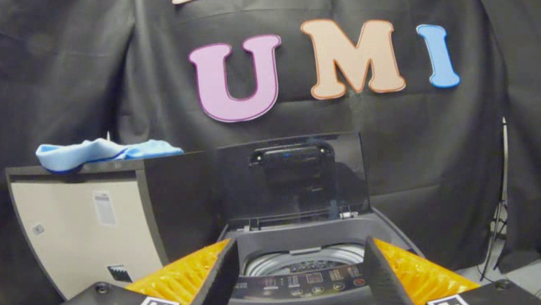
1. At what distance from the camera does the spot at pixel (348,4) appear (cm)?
75.5 cm.
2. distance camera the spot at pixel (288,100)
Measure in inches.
31.0 in.
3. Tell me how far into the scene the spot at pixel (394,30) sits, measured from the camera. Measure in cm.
74.9 cm.
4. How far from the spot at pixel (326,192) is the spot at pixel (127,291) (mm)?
579 mm.
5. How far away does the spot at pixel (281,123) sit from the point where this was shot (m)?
0.797 m.
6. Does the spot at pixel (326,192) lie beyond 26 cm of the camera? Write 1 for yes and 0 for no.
1
